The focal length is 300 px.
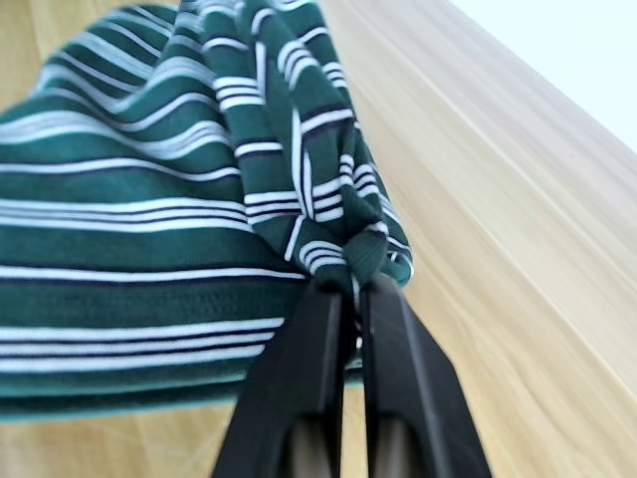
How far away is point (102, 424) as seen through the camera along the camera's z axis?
0.096 meters

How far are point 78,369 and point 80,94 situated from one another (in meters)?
0.121

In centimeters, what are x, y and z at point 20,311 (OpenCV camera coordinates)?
(-9.7, 1.7, 9.4)

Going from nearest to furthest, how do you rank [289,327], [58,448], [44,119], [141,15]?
1. [289,327]
2. [58,448]
3. [44,119]
4. [141,15]

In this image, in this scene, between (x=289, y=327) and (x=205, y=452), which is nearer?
(x=289, y=327)

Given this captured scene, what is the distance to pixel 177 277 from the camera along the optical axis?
0.327 feet

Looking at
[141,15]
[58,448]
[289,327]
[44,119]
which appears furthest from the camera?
[141,15]

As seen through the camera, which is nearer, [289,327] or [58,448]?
[289,327]

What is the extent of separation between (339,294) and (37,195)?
0.121 metres

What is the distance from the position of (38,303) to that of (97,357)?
2.6 centimetres

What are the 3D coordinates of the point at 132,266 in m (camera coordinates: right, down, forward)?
(-0.065, 0.003, 0.102)

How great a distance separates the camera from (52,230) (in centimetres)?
10.6

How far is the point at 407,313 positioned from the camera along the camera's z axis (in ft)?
0.225

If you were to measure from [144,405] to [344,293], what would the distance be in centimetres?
7.8

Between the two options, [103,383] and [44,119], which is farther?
[44,119]

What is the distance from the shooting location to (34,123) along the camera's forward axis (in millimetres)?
122

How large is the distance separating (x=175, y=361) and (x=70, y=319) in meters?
0.036

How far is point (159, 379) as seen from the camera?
0.096 meters

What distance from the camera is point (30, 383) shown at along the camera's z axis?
92 mm

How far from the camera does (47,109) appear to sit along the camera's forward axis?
0.411ft

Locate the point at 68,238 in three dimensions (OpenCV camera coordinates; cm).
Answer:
(-9.0, -0.6, 10.5)

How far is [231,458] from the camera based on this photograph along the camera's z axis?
0.158 feet

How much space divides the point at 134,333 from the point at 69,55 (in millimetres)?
147
